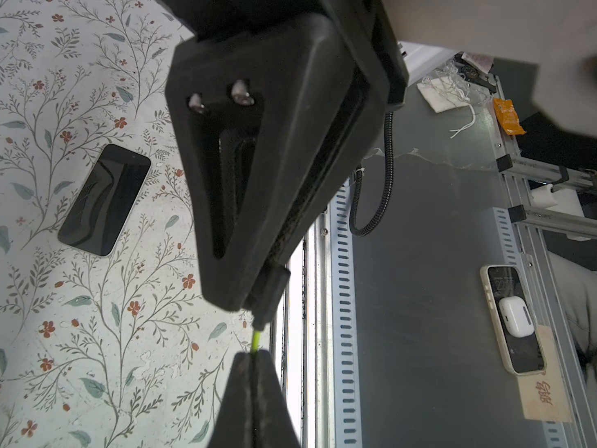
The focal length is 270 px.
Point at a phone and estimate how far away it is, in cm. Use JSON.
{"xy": [91, 228], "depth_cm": 36.2}
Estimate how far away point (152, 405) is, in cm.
32.4
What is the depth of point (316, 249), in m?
0.434
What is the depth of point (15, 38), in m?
0.418
